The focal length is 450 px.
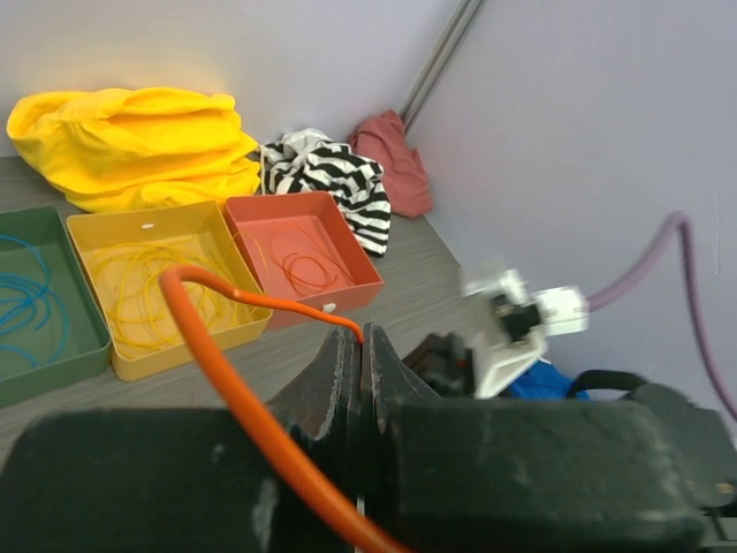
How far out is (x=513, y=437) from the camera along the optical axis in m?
0.03

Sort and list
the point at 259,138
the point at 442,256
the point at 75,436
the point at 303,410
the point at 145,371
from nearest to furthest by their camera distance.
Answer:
the point at 75,436
the point at 303,410
the point at 145,371
the point at 259,138
the point at 442,256

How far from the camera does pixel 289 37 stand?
68.6cm

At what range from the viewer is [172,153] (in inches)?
23.42

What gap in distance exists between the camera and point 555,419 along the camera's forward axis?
0.03 m

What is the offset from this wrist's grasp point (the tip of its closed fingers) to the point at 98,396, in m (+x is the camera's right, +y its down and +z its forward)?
(-0.289, 0.109, 0.334)

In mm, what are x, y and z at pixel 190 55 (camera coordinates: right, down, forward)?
(-251, -313, 628)

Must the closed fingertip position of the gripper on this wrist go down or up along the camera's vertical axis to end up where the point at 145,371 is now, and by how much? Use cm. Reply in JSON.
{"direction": "down", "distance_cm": 8.5}

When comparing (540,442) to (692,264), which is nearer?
(540,442)

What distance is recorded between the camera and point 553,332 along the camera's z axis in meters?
0.21

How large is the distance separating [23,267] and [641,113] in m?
0.83

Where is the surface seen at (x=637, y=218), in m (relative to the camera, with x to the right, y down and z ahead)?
(0.401, -0.091, 0.671)

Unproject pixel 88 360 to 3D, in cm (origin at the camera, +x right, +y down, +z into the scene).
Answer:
(-28.7, 8.2, 45.6)

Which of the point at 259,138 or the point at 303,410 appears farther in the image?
the point at 259,138

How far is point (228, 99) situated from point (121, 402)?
0.43 meters

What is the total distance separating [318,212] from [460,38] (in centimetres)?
42.3

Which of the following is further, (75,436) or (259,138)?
(259,138)

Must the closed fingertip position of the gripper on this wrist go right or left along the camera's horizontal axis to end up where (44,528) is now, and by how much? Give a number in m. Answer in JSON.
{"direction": "left", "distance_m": 0.018}

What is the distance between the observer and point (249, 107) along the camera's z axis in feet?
2.48

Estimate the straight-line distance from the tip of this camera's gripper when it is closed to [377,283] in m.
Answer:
0.52

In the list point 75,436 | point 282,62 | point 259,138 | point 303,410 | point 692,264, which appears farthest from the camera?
point 259,138

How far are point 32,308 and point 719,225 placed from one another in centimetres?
85.7

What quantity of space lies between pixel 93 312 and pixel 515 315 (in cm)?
47.1

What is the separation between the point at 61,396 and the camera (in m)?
0.47

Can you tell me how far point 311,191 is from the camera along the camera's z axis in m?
0.76

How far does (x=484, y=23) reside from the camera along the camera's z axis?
793mm

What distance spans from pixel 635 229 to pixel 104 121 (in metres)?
0.74
